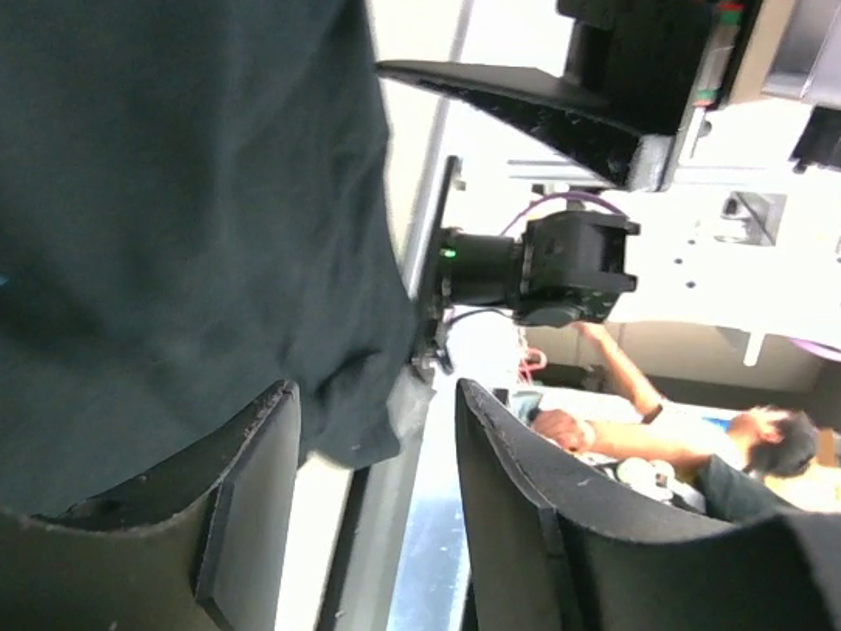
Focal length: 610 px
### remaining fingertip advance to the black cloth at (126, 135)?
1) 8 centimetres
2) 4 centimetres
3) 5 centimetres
3) 5 centimetres

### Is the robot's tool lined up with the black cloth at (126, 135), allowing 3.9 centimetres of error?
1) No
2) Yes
1) No

